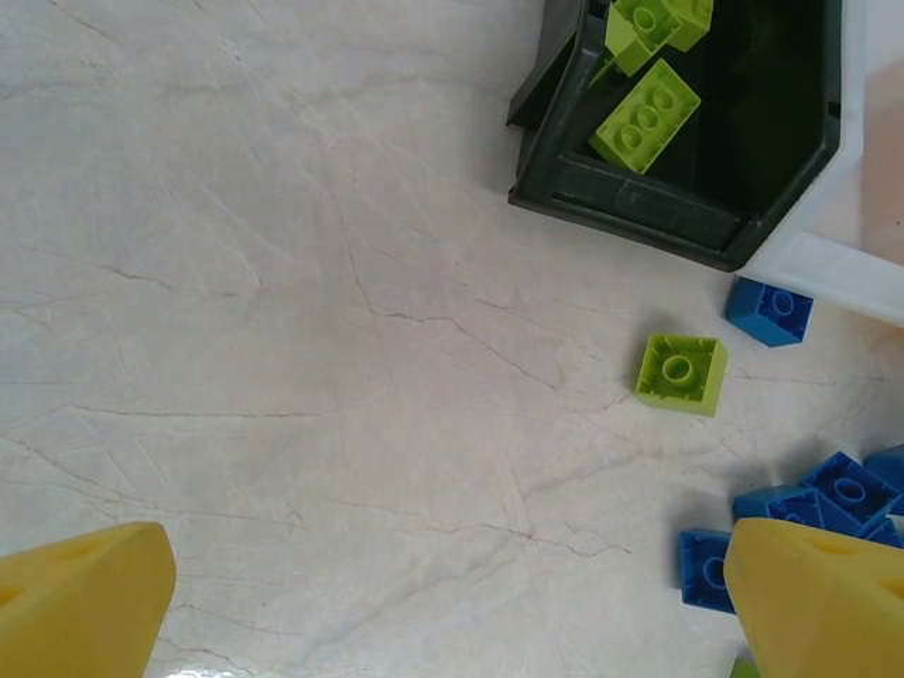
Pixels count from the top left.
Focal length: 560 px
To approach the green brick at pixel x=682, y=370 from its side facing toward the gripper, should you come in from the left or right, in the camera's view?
Left.

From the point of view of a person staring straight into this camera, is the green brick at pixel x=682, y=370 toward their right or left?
Left.

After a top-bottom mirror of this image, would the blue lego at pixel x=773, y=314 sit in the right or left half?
Right.

